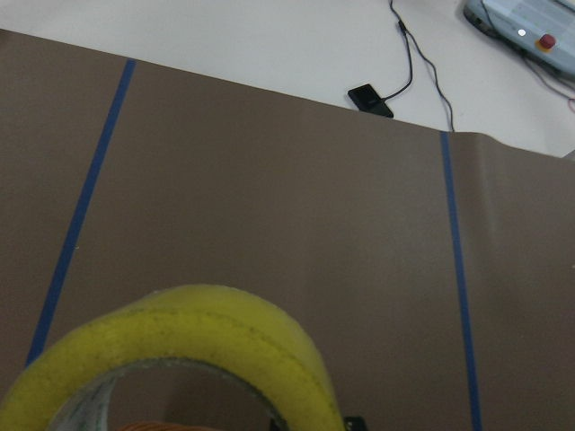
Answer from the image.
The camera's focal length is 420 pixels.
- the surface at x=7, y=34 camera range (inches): 17.4
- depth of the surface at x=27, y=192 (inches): 15.2
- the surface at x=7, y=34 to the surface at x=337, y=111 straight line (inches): 14.3
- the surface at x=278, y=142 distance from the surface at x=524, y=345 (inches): 12.4
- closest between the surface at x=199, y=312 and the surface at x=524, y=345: surface at x=199, y=312
